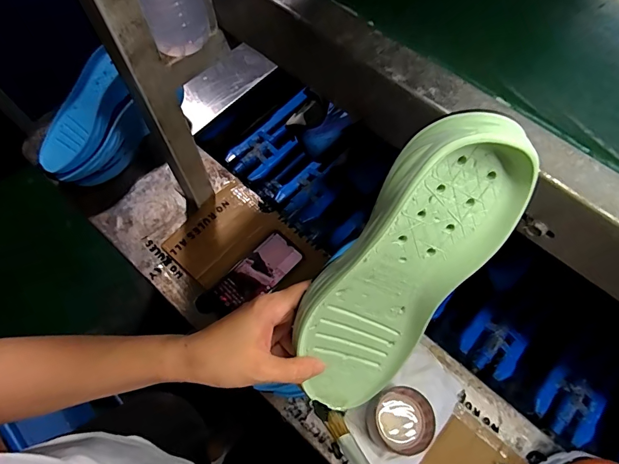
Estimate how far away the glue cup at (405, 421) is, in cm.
54.0
